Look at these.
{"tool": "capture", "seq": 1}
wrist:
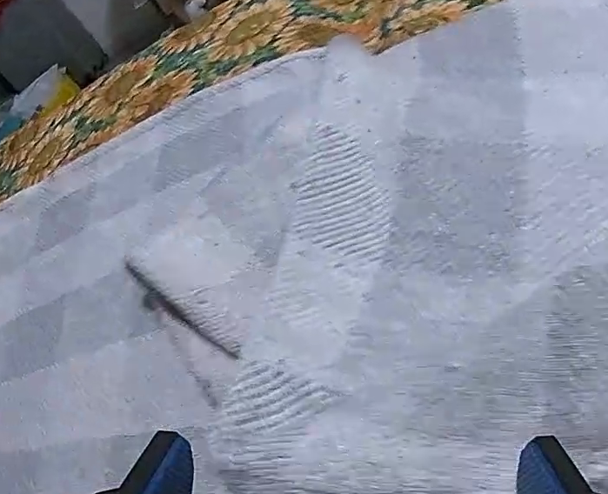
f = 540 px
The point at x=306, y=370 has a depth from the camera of 0.173 m.
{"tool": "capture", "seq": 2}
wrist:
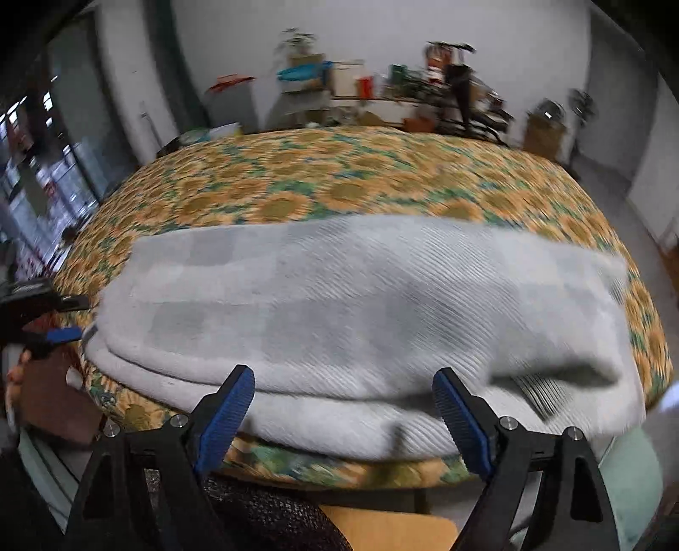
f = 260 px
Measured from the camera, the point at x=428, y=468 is 0.131 m away.
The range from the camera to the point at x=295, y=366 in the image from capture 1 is 0.175 m.
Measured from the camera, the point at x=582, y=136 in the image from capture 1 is 0.185 m away.
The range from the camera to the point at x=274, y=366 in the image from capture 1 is 0.177 m.
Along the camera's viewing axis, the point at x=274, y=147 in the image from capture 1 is 0.262 m out.
